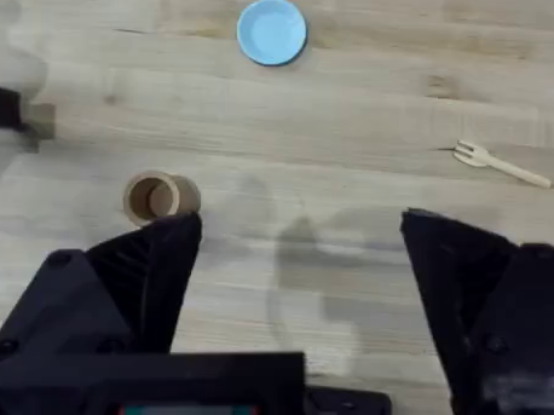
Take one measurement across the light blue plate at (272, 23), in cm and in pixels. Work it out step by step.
Actual size ≈ 7.9 cm
Edges: (237, 31), (306, 31)
Size in pixels = 306 - 237 = 69 px
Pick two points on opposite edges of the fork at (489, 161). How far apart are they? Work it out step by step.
Actual size ≈ 11.2 cm
Edges: (455, 147), (548, 187)
Size in pixels = sqrt((548 - 455)^2 + (187 - 147)^2) = 101 px
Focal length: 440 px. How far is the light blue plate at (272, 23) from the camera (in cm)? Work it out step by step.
Distance from the camera = focal length * actual size / size in pixels = 440 * 7.9 / 69 = 50.4 cm
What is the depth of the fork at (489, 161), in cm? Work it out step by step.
Distance from the camera = focal length * actual size / size in pixels = 440 * 11.2 / 101 = 48.8 cm
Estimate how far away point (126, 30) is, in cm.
51.8
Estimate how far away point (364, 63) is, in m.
0.512
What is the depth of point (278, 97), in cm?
51.0
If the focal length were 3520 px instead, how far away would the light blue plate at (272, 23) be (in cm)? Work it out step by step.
Distance from the camera = focal length * actual size / size in pixels = 3520 * 7.9 / 69 = 403.0 cm
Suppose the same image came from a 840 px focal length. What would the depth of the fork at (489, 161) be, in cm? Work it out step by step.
Distance from the camera = focal length * actual size / size in pixels = 840 * 11.2 / 101 = 93.1 cm
